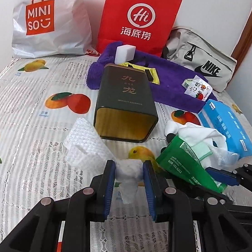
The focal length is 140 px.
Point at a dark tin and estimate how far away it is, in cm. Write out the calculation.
Location: (124, 105)
Endpoints: (97, 99), (156, 111)
Size in pixels = √((156 − 97)² + (111 − 99)²) = 60 px
Actual size ≈ 7.6 cm
Distance = focal length × actual size / size in pixels = 140 × 7.6 / 60 = 17.7 cm
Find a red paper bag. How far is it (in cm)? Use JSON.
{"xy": [140, 16], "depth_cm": 31.9}
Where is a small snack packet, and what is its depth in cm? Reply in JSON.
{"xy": [198, 89], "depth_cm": 34.1}
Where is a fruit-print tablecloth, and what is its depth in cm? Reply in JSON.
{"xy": [17, 112], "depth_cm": 18.3}
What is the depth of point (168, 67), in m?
0.43
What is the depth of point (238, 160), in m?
0.19
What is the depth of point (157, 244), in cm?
12.2
